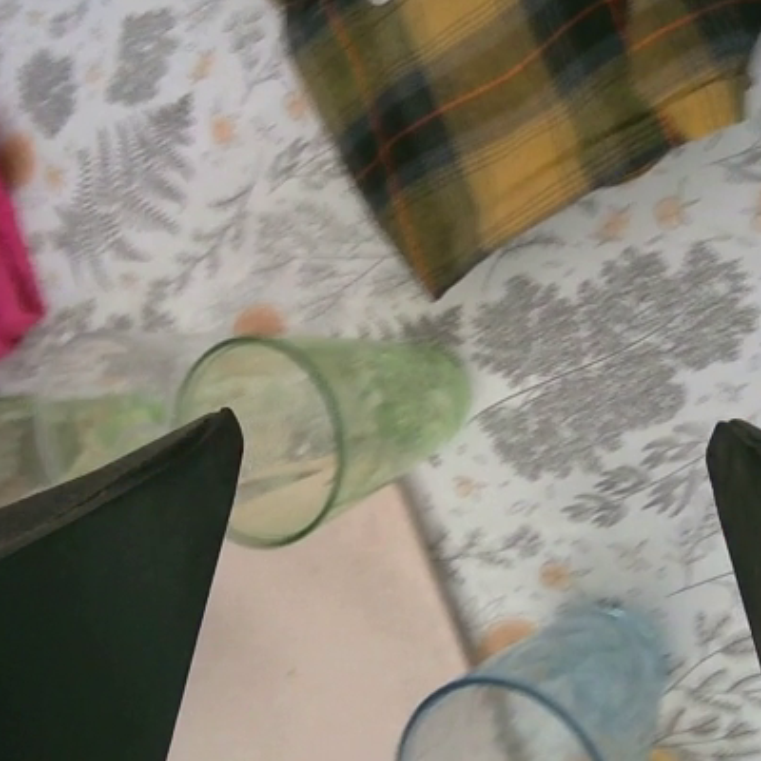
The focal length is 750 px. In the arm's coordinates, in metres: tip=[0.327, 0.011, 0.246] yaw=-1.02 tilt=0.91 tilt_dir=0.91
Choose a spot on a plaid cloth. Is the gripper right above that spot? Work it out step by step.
Plaid cloth: at (550, 33)
Spot straight below the gripper: (680, 361)
Offset right in the picture ≈ -0.047 m
Offset up in the picture ≈ 0.146 m
Picture right, in the arm's axes = (cos(yaw), sin(yaw)) = (cos(-1.02), sin(-1.02)) = (0.523, -0.852)
Picture up, in the arm's axes = (-sin(yaw), cos(yaw)) = (0.852, 0.523)
Move = offset right × picture right + offset up × picture up = -0.047 × (0.523, -0.852) + 0.146 × (0.852, 0.523) = (0.100, 0.116) m
New position = tip + move = (0.327, 0.011) + (0.100, 0.116) = (0.427, 0.127) m
Distance to move = √(0.100² + 0.116²) = 0.153 m
Lined up (within 0.02 m)? 0.153 ≥ 0.02, so no
